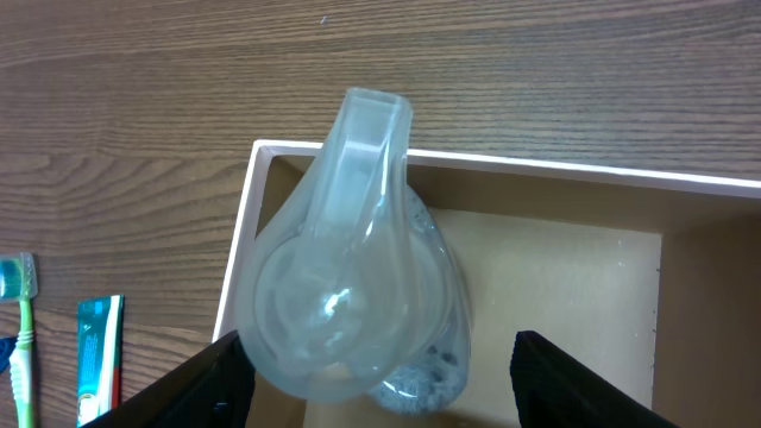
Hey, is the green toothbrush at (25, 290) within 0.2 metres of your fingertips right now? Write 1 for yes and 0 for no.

0

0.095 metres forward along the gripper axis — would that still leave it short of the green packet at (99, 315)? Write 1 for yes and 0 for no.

1

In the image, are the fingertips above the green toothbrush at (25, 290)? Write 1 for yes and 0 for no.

0

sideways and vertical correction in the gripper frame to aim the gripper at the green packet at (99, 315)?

left 196 millimetres, down 106 millimetres

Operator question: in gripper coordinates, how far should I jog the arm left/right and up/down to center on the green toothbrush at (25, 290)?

left 264 millimetres, down 101 millimetres

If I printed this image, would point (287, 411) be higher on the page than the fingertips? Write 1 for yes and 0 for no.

0

